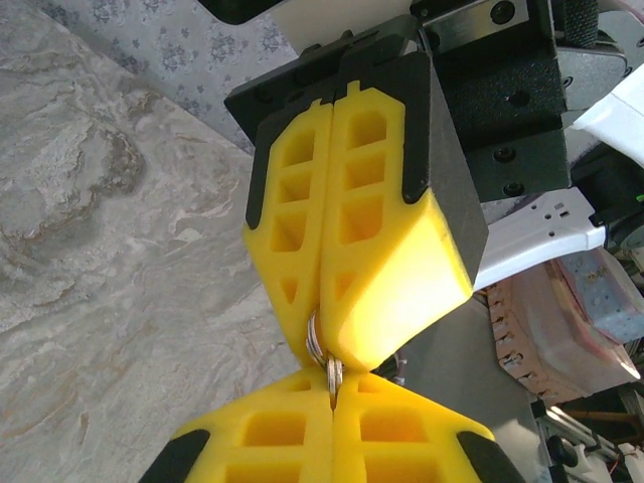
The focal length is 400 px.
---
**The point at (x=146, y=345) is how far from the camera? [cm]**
38.0

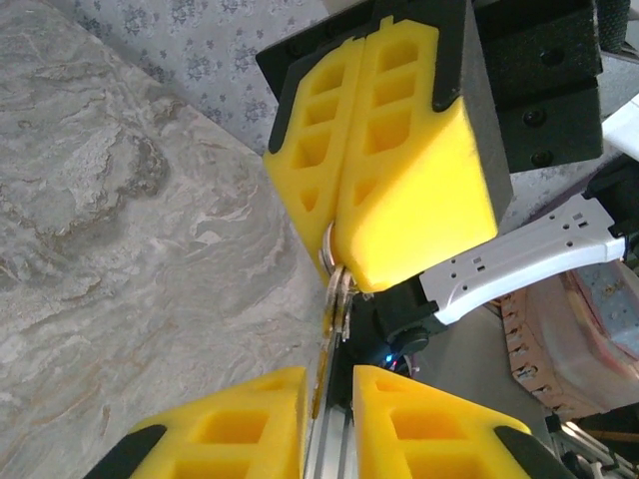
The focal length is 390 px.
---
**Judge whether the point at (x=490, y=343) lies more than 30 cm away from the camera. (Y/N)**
Y.

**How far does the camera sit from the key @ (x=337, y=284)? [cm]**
7.8

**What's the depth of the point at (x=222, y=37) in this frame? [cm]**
62.4

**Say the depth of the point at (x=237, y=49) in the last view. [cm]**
63.1

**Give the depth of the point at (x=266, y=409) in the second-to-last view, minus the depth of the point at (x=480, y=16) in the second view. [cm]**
-4.6

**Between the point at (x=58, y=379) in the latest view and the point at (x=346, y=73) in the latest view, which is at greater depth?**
point at (x=58, y=379) in the latest view

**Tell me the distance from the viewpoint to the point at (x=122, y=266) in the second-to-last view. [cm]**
41.1

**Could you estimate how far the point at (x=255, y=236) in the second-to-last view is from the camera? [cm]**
10.0

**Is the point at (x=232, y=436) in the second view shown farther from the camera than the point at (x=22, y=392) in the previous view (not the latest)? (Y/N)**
N.

